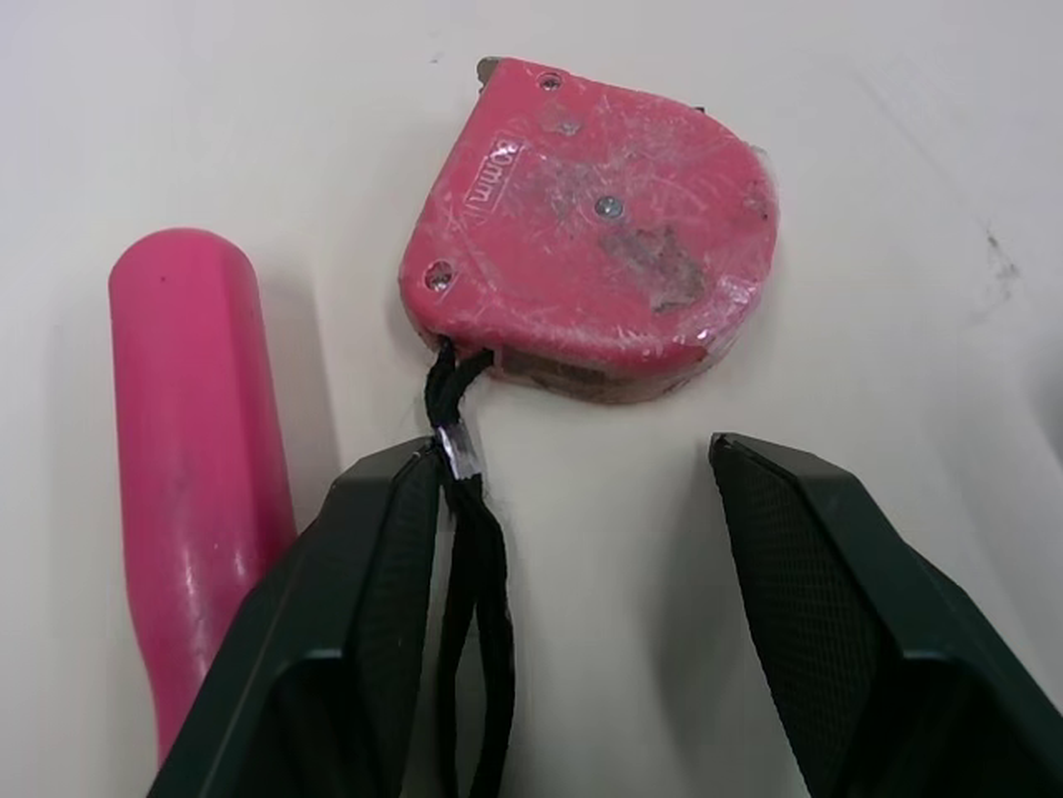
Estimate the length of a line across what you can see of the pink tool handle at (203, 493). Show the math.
Actual size ≈ 2.2 cm
Edges: (121, 501), (288, 485)
Apparent size = sqrt((288 - 121)^2 + (501 - 485)^2) = 168 px
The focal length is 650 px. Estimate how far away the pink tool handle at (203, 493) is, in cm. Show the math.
Depth = focal length * actual size / apparent size = 650 * 2.2 / 168 = 8.5 cm
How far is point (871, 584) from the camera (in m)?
0.062
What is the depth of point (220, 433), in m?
0.087
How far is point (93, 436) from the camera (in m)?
0.107
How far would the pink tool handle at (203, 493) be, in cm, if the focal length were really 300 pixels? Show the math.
Depth = focal length * actual size / apparent size = 300 * 2.2 / 168 = 3.9 cm
